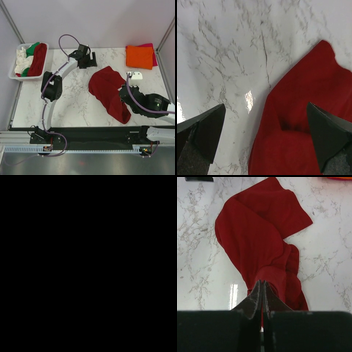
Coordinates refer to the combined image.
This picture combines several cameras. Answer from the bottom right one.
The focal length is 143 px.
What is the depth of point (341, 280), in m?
0.396
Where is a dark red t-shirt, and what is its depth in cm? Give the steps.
Location: (257, 231)
Endpoints: (242, 191), (307, 307)
Span in pixels = sqrt((307 - 242)^2 + (307 - 191)^2) = 133 px
Real span ≈ 39.6 cm
Depth = focal length * real span / span in pixels = 143 * 39.6 / 133 = 42.6 cm
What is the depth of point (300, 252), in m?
0.422
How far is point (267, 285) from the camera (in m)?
0.129
